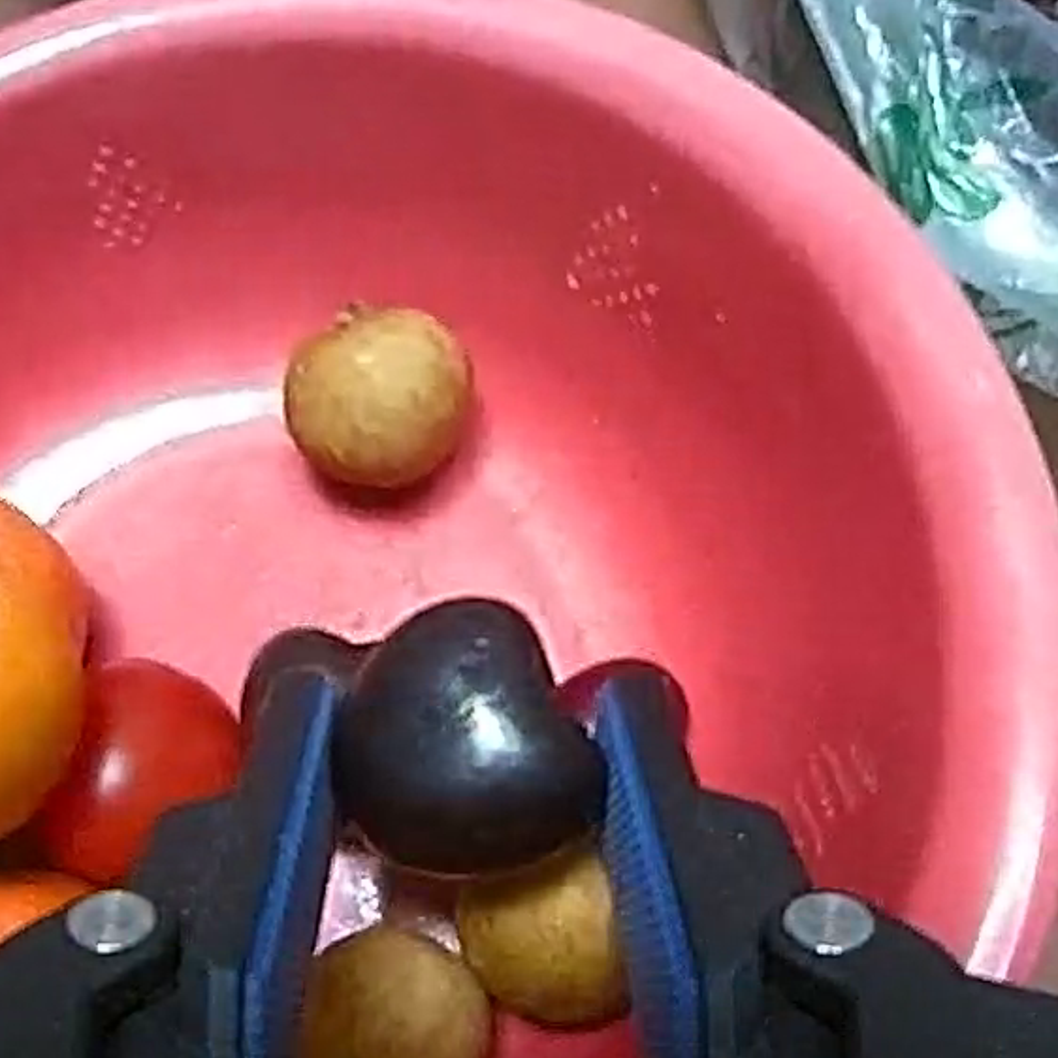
Suppose the planner flips the frame vertically. Which side, right or left, holds the red bowl seen at [746, 456]? Answer: right
Is the left half of the image free of the part of the red bowl seen at [746, 456]? Answer: yes
